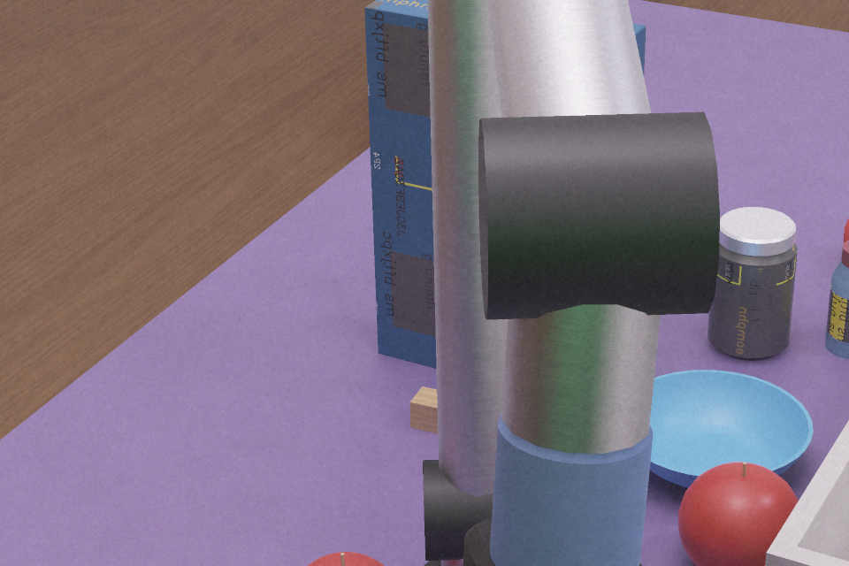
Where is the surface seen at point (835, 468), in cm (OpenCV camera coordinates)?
(25.4, 11.5, 113.7)

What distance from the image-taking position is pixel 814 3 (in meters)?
3.892

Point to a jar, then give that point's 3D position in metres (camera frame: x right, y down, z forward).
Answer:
(753, 284), at (0.257, 0.001, 1.436)

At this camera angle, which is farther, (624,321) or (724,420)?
(724,420)

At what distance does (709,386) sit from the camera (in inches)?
54.90

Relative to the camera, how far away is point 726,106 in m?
1.915

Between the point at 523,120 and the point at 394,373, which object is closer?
the point at 523,120

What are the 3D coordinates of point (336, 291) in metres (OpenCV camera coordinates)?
(-0.076, 0.007, 1.590)

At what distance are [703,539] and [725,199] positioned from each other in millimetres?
593

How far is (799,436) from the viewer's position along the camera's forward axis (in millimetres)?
1336

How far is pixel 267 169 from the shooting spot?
323.8 cm

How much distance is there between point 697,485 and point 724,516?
3.4 cm

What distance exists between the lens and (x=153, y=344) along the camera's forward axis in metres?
1.518

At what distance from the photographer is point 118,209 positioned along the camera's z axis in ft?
10.216

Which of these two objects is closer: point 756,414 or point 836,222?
point 756,414

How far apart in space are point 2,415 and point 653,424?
1412mm

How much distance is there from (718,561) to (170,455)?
0.425 metres

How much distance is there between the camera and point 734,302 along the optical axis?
145.0 cm
